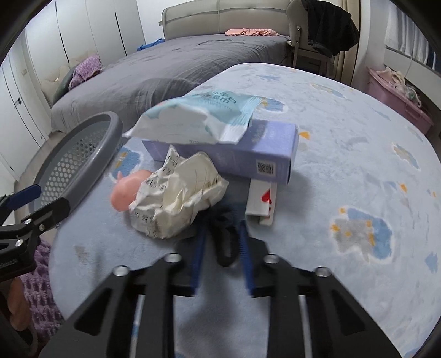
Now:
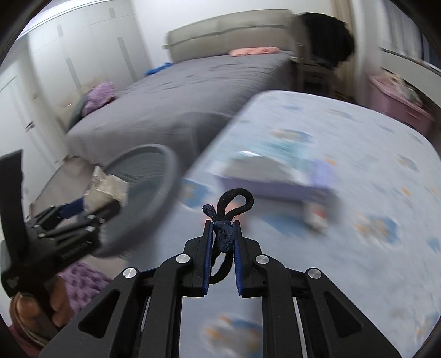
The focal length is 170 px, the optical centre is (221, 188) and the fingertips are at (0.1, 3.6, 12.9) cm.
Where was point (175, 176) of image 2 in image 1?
[109, 144]
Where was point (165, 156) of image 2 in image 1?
[110, 123]
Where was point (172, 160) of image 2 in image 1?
[112, 127]
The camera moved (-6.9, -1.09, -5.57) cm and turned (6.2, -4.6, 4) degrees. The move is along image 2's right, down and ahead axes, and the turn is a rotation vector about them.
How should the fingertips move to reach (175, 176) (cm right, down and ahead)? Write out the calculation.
Match in image 1: (109, 144)
Lens distortion: too large to triangulate
Depth by eye ≈ 26.7 cm
Right of the camera ≈ -7.4 cm
Down from the camera ≈ -1.9 cm
Offset = (right, down, depth) − fingertips = (-7.4, -1.9, 26.7) − (0.1, 3.6, 12.9) = (-7.5, -5.5, 13.8) cm
Would the fingertips close on that exact spot? no
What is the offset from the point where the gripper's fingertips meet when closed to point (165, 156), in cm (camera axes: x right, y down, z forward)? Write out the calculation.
Match in image 1: (110, 123)
Lens distortion: too large to triangulate
Depth by eye ≈ 30.9 cm
Right of the camera ≈ -10.7 cm
Down from the camera ≈ -6.1 cm
Offset = (right, down, depth) − fingertips = (-10.7, -6.1, 30.9) − (0.1, 3.6, 12.9) = (-10.8, -9.7, 18.0) cm
Would the fingertips close on that exact spot? no
